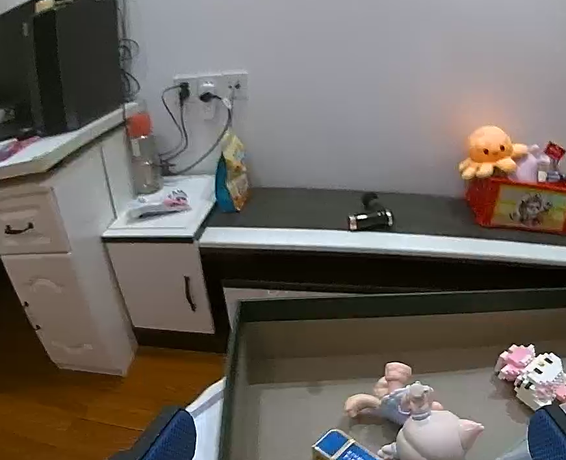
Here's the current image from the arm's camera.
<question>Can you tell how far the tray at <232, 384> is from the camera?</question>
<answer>21.2 cm from the camera.</answer>
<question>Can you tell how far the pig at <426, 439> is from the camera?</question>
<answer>17.5 cm from the camera.</answer>
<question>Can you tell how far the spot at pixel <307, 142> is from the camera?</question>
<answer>128.0 cm from the camera.</answer>
